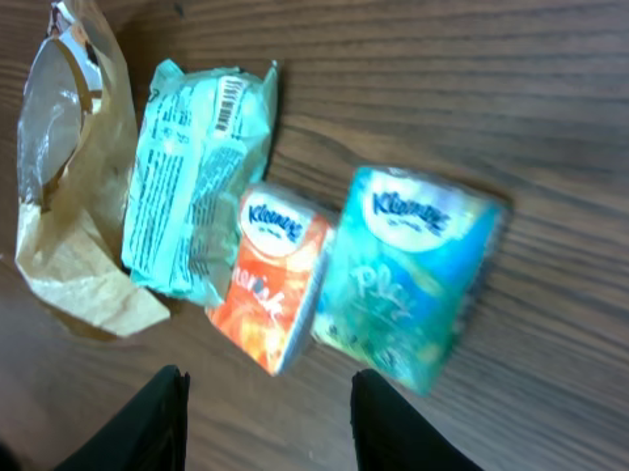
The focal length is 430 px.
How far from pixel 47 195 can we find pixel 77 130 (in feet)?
0.128

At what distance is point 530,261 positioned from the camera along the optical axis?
16.2 centimetres

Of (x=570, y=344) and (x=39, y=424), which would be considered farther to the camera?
(x=39, y=424)

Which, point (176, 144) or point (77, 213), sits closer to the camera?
point (176, 144)

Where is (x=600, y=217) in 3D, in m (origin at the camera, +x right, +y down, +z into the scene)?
(0.096, -0.006, 0.150)

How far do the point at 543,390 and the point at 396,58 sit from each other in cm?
14.1

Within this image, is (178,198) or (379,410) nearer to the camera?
(379,410)

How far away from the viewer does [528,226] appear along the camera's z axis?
0.161 meters

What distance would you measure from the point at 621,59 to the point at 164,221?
19.0 centimetres

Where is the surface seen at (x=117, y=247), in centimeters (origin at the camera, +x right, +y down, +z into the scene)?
(-11.6, 0.7, 24.0)

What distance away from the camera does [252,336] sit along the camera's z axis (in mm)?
191

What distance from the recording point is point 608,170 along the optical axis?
0.148 m

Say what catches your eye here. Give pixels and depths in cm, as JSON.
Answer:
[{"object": "teal tissue pack", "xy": [404, 278], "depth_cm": 15.8}]

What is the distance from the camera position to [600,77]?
0.147 metres

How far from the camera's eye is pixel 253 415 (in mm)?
233

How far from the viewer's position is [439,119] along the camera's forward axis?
6.77 inches

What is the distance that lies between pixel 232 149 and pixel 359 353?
105 millimetres

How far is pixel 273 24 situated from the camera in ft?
0.668
